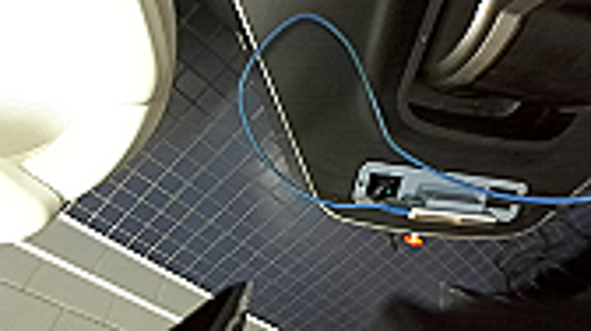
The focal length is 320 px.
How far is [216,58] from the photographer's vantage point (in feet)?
1.98

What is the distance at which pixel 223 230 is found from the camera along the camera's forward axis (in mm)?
781

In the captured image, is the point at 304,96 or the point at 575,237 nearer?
the point at 304,96

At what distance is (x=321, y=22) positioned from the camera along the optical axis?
0.972 feet

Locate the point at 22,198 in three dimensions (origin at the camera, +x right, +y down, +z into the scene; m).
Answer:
(-0.188, 0.018, 0.218)

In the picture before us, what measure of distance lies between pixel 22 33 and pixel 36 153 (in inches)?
3.60

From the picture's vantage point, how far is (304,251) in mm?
843

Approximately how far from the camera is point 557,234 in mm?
926

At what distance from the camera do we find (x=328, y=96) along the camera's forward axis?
32.6 cm

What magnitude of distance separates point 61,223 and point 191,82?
434mm

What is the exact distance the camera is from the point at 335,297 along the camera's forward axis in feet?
3.08

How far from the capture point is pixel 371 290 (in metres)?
0.94

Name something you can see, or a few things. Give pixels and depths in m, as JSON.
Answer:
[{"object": "small grey-blue module", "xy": [441, 188], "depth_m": 0.377}]

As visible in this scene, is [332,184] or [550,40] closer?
[550,40]

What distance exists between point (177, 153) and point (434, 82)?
54.1 cm

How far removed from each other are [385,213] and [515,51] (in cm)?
20.4

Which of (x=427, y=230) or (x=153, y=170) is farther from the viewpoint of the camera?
(x=153, y=170)

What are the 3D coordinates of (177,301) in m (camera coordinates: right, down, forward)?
(-0.283, 0.318, 0.781)
